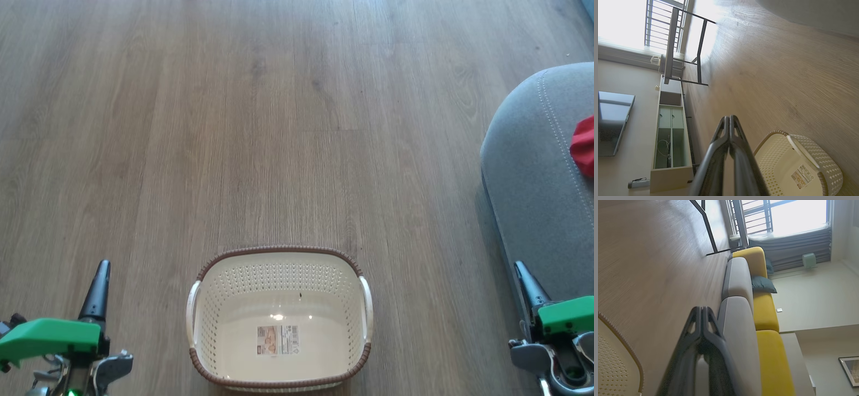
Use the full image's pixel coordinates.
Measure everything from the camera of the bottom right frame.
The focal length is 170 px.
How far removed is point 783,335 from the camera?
2.440 metres

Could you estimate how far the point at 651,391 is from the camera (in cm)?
66.8

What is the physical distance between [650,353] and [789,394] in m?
1.305

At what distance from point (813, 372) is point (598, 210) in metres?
2.520

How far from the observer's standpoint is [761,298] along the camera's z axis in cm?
271.1

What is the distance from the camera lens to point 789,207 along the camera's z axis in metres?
3.502

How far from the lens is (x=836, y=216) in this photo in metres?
3.179

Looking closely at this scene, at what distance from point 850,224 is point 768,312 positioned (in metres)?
2.407

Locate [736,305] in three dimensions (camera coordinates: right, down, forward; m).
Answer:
(0.078, 0.071, 1.799)

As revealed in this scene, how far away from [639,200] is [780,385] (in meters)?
1.756

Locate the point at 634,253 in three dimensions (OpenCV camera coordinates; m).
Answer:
(-0.420, -0.200, 0.694)

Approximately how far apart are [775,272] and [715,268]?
7.423ft

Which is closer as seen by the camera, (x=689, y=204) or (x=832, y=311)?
(x=689, y=204)

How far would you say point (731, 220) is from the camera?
3.482 meters

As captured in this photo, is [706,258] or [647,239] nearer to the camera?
[647,239]

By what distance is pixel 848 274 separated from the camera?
3150 mm

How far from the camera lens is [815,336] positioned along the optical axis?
247.3 centimetres

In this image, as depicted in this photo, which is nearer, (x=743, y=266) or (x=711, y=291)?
(x=711, y=291)

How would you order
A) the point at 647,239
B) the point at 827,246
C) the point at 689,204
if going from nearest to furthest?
the point at 647,239
the point at 689,204
the point at 827,246

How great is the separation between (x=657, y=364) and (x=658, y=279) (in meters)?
0.417

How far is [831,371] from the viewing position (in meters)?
2.127

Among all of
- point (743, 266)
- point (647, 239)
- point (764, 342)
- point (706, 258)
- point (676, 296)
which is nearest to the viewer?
point (647, 239)

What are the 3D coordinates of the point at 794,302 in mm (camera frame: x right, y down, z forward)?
(1090, 65, 2950)
